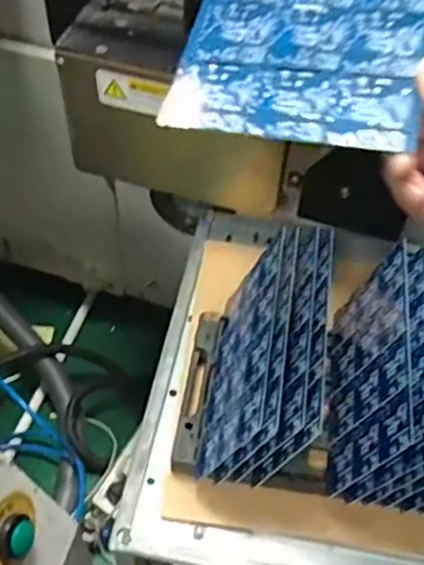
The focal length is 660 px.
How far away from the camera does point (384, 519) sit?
57.2cm

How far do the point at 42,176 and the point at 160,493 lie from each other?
668 millimetres

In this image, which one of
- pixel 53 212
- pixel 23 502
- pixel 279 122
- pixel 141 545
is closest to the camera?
pixel 279 122

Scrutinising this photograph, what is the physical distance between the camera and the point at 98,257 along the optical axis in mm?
1212

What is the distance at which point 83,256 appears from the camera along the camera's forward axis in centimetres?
121.8

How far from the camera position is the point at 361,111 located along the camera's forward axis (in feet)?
1.106

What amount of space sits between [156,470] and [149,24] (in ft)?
1.435

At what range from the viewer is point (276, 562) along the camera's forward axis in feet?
1.821

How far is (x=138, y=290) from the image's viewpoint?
1.233m

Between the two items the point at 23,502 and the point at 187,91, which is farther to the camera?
the point at 23,502

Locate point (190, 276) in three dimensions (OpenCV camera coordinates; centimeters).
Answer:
(-2.4, -0.7, 72.8)

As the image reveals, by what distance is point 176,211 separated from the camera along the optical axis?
1.057 m

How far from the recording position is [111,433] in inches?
46.99

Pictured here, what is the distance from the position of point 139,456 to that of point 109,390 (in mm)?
645

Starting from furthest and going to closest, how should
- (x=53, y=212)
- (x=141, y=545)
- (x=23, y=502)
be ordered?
1. (x=53, y=212)
2. (x=141, y=545)
3. (x=23, y=502)

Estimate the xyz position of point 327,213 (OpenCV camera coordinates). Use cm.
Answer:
(11.6, -6.9, 65.3)

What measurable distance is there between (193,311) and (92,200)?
1.525ft

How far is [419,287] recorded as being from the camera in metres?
0.555

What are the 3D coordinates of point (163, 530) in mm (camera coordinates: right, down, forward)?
(-41, 212, 571)

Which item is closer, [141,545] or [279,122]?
[279,122]

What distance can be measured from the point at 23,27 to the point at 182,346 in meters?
0.521

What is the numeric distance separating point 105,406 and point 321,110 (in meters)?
0.978

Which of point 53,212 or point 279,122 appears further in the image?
point 53,212
